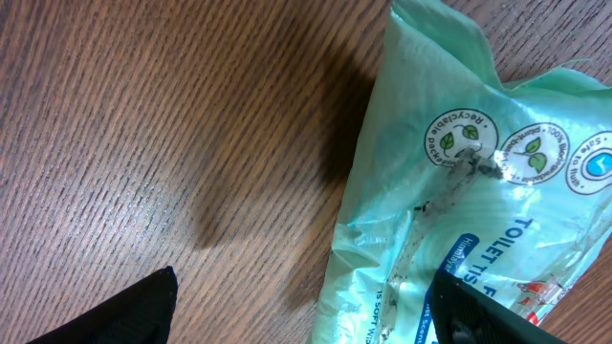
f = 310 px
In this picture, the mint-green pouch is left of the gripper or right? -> right
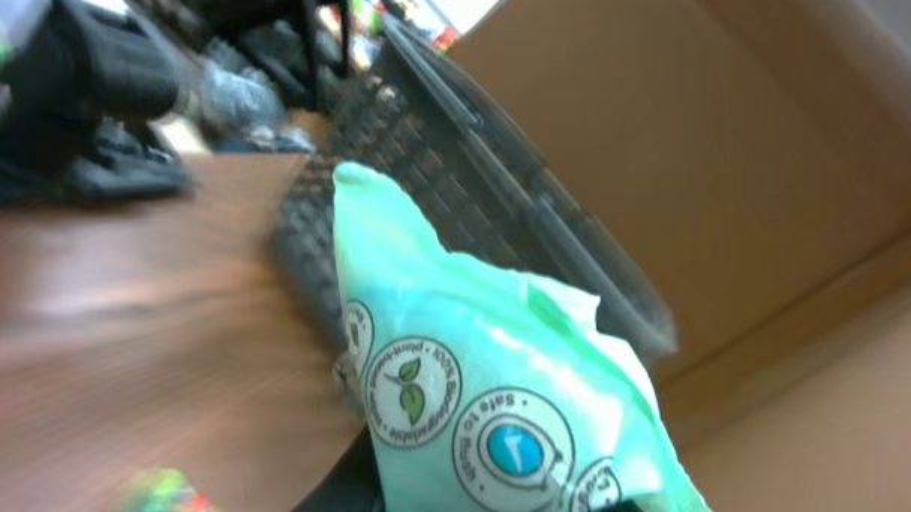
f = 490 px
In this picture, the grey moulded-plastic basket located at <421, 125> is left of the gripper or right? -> left
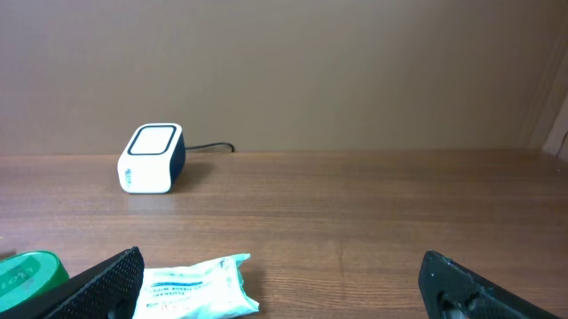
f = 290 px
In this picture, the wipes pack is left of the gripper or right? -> left
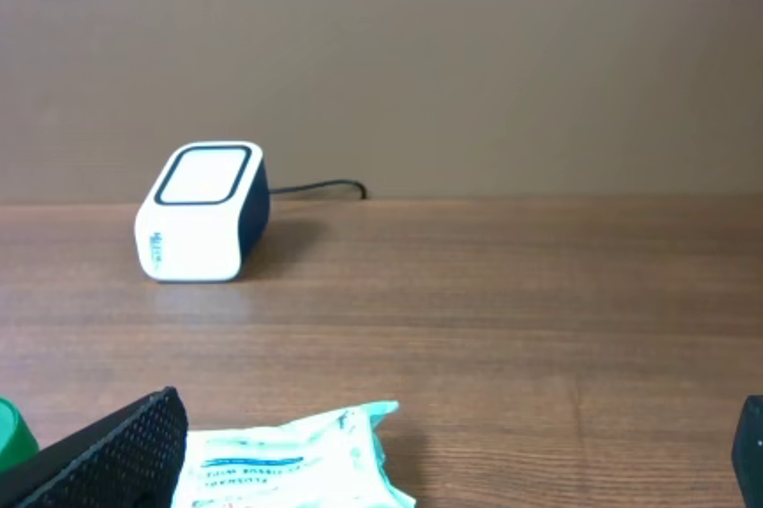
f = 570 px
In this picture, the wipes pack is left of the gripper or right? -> left
